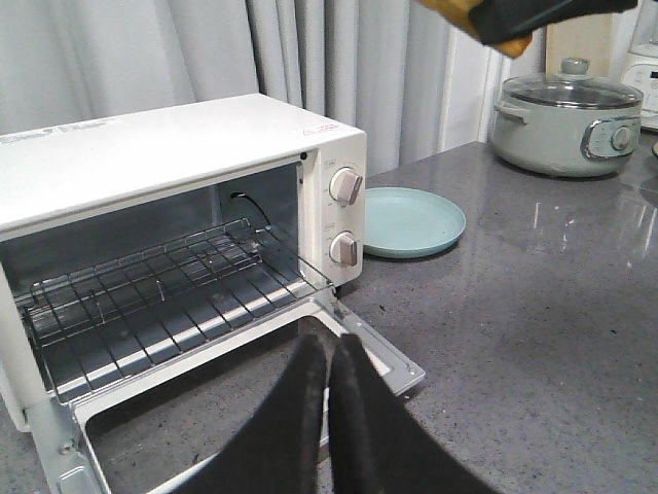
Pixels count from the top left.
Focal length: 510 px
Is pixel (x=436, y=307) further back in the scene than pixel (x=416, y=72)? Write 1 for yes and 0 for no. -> 0
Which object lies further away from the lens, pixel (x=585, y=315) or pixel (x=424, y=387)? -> Pixel (x=585, y=315).
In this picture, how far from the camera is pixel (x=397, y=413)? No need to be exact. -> Roughly 3 inches.
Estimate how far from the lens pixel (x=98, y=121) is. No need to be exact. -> Roughly 20 inches.
